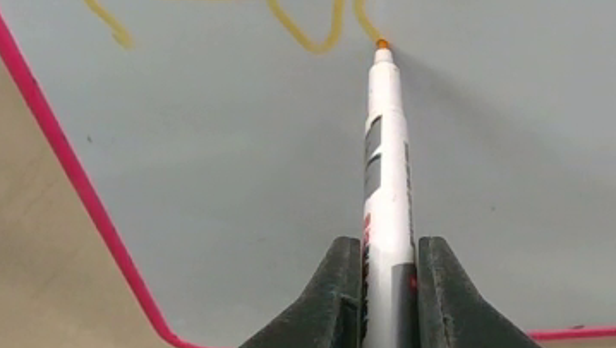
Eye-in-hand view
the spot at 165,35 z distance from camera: 202 mm
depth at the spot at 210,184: 242 mm
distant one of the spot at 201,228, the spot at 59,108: The spot at 201,228
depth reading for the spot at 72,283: 360 mm
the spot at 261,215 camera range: 250 mm
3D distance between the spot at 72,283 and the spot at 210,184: 149 mm
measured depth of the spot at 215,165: 236 mm
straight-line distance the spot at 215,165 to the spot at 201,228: 32 mm
